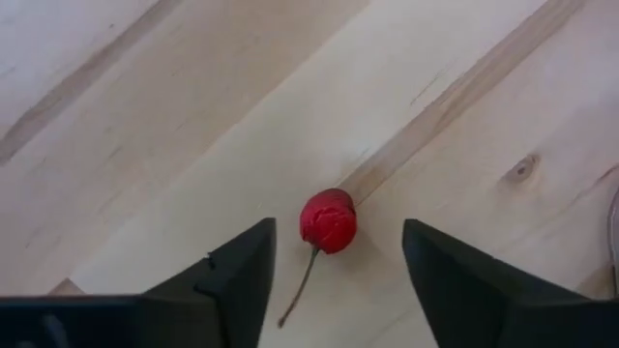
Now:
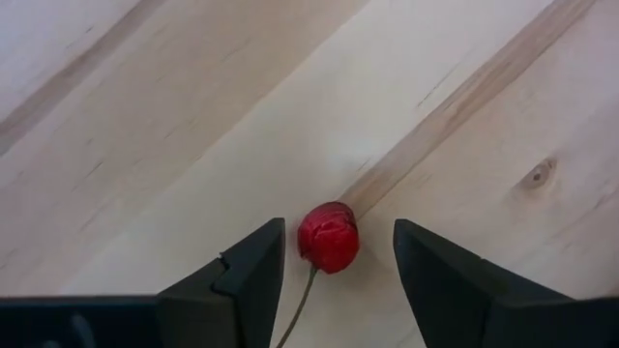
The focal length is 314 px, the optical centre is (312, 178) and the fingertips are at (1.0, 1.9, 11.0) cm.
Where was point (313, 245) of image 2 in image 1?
[314, 228]
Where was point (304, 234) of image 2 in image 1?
[306, 217]
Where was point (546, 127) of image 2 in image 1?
[531, 125]
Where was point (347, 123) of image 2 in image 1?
[346, 117]
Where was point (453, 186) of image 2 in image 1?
[444, 177]
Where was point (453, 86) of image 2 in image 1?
[445, 84]
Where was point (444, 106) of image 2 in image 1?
[437, 103]
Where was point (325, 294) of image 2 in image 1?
[325, 273]
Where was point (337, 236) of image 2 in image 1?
[336, 219]
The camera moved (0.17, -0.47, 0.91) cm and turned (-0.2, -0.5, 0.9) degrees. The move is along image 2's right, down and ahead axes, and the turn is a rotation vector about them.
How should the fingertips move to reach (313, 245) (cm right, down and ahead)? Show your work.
Same point in image 1: (314, 228)
Lens distortion: small
Corrected for the turn = (314, 228) rotated by (0.2, 0.5, -0.9) degrees = (318, 227)
Parallax in y = 227 - 245 = -18 px
Pixels from centre = 227 - 178 = 49 px
Depth = (focal length * move down - pixels from centre * move ahead) / parallax = (314 * (-0.47) - 49 * 0.91) / (-18) = (-147.58 - 44.59) / (-18) = -192.17 / (-18) = 10.7 cm
Right of the camera = (x - centre x) * depth / focal length = (313 - 312) * 10.7 / 314 = 0.0 cm
Down from the camera = (y - centre y) * depth / focal length = (245 - 178) * 10.7 / 314 = 2.3 cm
From the fingertips = (right, down, depth) - fingertips = (0.0, 2.3, 10.7) - (1.0, 1.9, 11.0) = (-1.0, 0.4, -0.3) cm
If I closed now, would that point be between the fingertips? yes
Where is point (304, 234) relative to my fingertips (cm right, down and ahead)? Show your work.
Same point in image 1: (306, 217)
Lens distortion: small
Corrected for the turn = (306, 217) rotated by (0.2, 0.5, -0.9) degrees = (309, 216)
Parallax in y = 216 - 234 = -18 px
Pixels from centre = 216 - 178 = 38 px
Depth = (focal length * move down - pixels from centre * move ahead) / parallax = (314 * (-0.47) - 38 * 0.91) / (-18) = (-147.58 - 34.58) / (-18) = -182.16 / (-18) = 10.1 cm
Right of the camera = (x - centre x) * depth / focal length = (304 - 312) * 10.1 / 314 = -0.3 cm
Down from the camera = (y - centre y) * depth / focal length = (234 - 178) * 10.1 / 314 = 1.8 cm
From the fingertips = (right, down, depth) - fingertips = (-0.3, 1.8, 10.1) - (1.0, 1.9, 11.0) = (-1.3, -0.1, -0.9) cm
If I closed now, would that point be between the fingertips? yes
